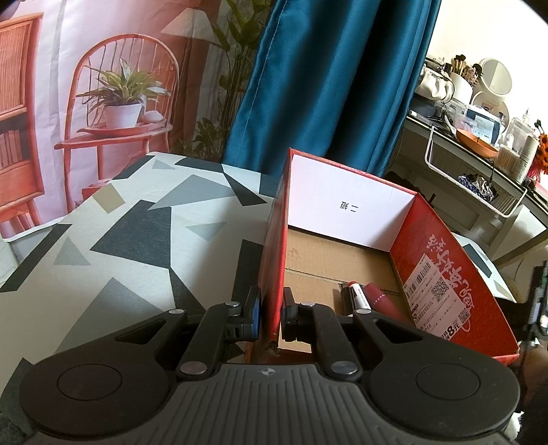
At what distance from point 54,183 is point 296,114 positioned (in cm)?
81.0

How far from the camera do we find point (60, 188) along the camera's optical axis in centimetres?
65.8

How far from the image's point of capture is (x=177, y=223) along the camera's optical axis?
363 millimetres

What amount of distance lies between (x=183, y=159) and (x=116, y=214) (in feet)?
0.87

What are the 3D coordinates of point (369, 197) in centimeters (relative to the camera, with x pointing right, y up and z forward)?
(15.5, 5.5, 37.9)

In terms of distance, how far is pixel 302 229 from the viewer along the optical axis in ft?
1.37

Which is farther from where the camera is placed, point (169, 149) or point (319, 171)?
point (169, 149)

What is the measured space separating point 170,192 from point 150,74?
0.61 meters

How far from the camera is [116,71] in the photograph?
23.52 inches

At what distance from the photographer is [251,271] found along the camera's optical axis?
32.1cm

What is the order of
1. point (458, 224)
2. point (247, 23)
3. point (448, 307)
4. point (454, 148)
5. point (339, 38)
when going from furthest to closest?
point (458, 224) → point (247, 23) → point (454, 148) → point (339, 38) → point (448, 307)

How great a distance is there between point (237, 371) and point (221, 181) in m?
0.48

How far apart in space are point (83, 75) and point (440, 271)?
0.99 m

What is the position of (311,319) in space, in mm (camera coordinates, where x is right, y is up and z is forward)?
(16, -34, 95)

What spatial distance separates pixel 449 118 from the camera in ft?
2.32

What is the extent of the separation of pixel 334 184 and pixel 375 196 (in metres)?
0.07

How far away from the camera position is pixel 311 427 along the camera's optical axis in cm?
4.0

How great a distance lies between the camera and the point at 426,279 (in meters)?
0.30

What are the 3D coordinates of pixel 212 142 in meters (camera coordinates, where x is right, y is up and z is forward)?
(-0.271, 0.414, 1.114)

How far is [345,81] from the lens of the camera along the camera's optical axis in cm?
45.9

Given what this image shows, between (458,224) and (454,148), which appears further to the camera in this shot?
(458,224)

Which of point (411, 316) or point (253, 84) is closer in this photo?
point (411, 316)

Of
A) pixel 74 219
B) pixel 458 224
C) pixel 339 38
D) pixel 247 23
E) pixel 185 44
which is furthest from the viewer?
pixel 458 224
